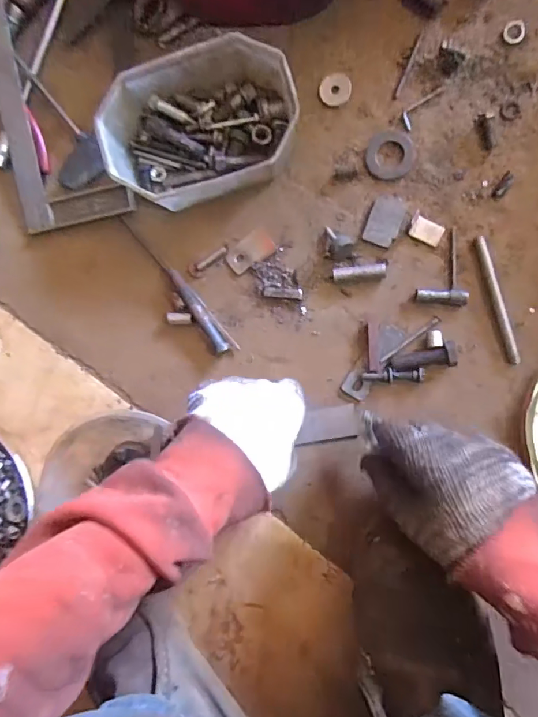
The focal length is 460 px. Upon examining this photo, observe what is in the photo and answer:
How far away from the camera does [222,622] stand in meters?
0.473

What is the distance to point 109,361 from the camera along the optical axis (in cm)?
48.2

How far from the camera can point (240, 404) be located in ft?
1.227

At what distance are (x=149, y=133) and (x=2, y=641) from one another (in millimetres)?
428

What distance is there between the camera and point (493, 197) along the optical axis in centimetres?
43.0

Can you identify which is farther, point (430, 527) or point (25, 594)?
point (430, 527)

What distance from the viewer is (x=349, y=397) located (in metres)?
0.452

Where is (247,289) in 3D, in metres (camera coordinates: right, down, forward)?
(-0.021, -0.070, 0.466)

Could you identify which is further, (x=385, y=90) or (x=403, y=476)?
(x=385, y=90)

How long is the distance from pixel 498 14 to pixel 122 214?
0.397 meters

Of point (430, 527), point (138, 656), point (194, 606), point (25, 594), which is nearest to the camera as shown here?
point (25, 594)

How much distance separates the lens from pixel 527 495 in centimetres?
34.1

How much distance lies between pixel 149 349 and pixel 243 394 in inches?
5.70

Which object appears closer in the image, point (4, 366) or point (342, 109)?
point (342, 109)

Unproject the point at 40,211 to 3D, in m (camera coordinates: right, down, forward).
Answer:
(-0.238, -0.153, 0.481)

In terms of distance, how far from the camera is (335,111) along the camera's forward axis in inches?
17.51

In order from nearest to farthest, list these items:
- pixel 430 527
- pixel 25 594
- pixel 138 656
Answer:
1. pixel 25 594
2. pixel 430 527
3. pixel 138 656

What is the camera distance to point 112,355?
0.481 meters

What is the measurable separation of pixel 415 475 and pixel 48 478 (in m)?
0.329

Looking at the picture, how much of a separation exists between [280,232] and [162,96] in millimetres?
174

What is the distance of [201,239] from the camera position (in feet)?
1.526

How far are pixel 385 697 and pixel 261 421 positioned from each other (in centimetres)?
24.8

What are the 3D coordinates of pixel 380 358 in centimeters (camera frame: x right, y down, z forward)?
(10.7, 0.0, 44.0)
